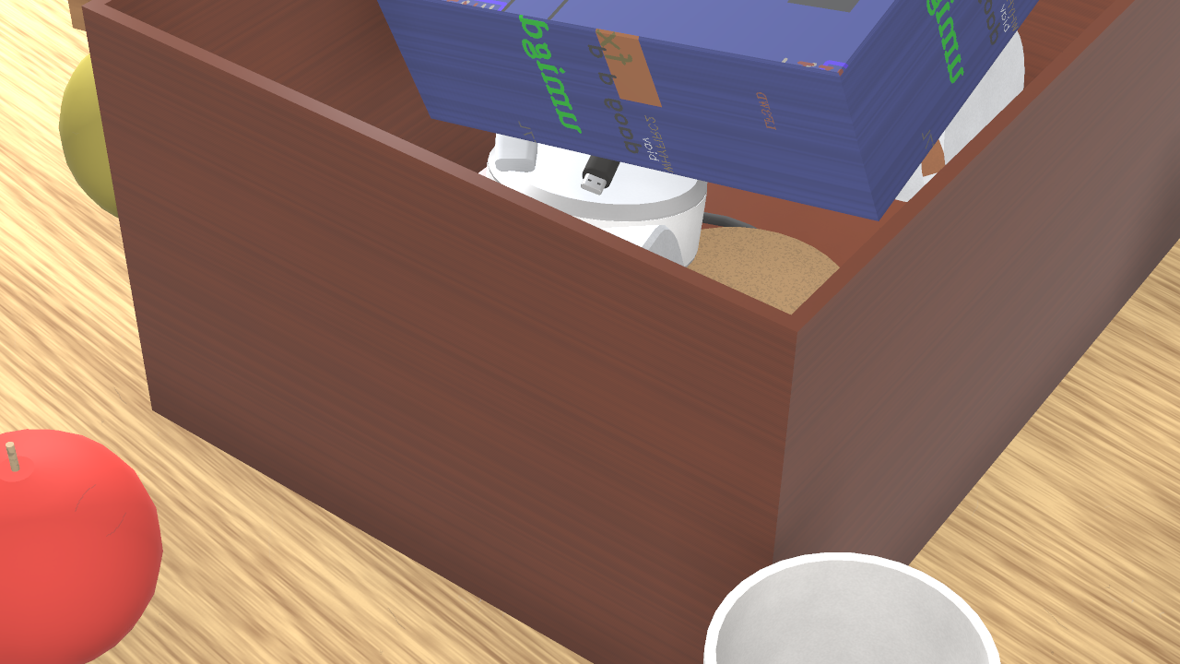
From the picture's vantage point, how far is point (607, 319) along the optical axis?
0.538 meters

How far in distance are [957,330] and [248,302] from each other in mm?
228

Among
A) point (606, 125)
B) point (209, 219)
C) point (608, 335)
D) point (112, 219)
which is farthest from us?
point (112, 219)

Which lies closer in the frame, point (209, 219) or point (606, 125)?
point (209, 219)

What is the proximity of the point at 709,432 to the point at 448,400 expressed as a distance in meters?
0.101

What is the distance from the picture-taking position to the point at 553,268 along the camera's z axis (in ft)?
1.773

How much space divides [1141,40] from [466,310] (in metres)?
0.246

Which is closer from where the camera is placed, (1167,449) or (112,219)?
(1167,449)

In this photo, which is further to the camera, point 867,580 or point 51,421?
point 51,421

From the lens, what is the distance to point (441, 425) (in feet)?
2.012

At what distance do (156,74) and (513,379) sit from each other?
0.484ft

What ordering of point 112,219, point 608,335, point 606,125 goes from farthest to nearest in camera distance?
point 112,219 → point 606,125 → point 608,335

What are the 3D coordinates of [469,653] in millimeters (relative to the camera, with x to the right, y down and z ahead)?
(-39, 104, 635)

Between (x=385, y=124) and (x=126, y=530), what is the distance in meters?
0.224

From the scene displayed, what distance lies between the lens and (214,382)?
0.683 metres

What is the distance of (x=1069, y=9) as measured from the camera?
0.840m

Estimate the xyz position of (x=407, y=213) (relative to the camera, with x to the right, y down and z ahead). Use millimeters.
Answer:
(-53, -34, 567)

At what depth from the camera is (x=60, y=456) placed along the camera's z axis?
601 millimetres

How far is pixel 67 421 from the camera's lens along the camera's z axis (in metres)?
0.715

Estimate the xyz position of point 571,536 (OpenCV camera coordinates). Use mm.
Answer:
(-6, 62, 603)

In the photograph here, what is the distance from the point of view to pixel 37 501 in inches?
23.10

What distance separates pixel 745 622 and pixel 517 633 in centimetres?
12.3

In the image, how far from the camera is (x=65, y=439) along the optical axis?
0.611 metres
